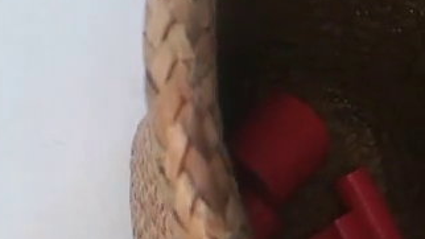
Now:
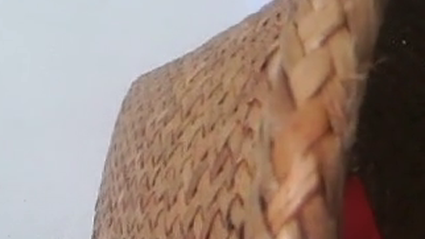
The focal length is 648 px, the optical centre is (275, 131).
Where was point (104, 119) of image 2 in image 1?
hidden
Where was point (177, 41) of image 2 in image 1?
out of view
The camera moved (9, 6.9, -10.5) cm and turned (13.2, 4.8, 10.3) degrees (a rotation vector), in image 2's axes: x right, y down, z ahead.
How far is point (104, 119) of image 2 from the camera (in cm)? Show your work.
In image 1: hidden, so can't triangulate
Depth ≈ 53.2 cm
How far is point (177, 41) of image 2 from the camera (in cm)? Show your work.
In image 1: out of view, so can't triangulate
Depth ≈ 63.1 cm
